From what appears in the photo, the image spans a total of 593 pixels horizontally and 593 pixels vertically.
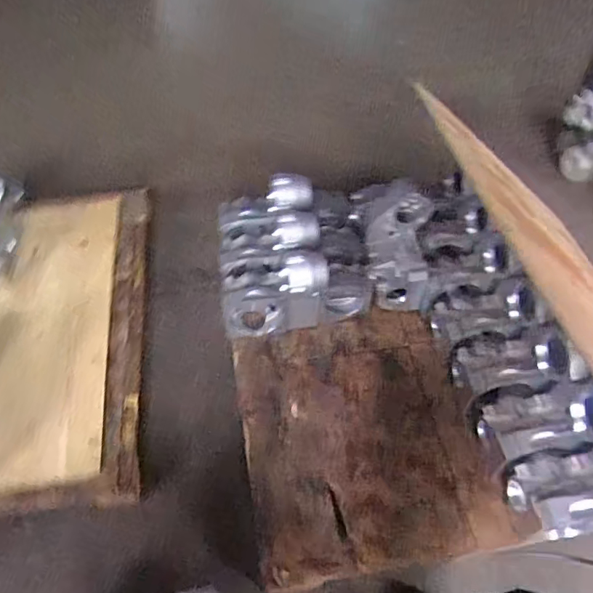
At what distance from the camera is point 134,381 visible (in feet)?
4.544

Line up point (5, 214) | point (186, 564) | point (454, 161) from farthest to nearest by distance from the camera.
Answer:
point (5, 214) → point (454, 161) → point (186, 564)

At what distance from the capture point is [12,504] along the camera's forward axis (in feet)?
4.018

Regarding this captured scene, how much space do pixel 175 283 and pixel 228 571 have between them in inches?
33.38

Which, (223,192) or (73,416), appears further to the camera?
(223,192)

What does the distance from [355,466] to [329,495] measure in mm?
99

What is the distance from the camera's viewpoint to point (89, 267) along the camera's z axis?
1645 millimetres

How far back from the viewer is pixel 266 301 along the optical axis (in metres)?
1.362

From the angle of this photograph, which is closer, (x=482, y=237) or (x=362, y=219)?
(x=482, y=237)

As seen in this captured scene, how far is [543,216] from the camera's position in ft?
3.915

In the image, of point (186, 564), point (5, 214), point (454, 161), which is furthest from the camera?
point (5, 214)

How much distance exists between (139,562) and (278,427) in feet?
1.542

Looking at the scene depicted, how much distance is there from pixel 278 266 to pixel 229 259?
0.458 ft

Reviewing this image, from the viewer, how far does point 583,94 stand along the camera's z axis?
4.270ft

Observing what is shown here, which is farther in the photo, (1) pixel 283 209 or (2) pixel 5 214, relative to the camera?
(2) pixel 5 214

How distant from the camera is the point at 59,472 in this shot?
1.269m

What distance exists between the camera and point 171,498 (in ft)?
4.305

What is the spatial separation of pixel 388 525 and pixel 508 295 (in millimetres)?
618

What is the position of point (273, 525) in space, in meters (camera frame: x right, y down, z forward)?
(-0.054, 0.540, 1.171)

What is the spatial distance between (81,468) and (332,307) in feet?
2.575

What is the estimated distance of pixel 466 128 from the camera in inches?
49.81

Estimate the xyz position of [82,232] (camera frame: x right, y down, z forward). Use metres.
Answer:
(-0.728, -0.219, 1.686)

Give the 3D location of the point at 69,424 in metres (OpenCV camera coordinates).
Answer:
(-0.596, 0.336, 1.300)
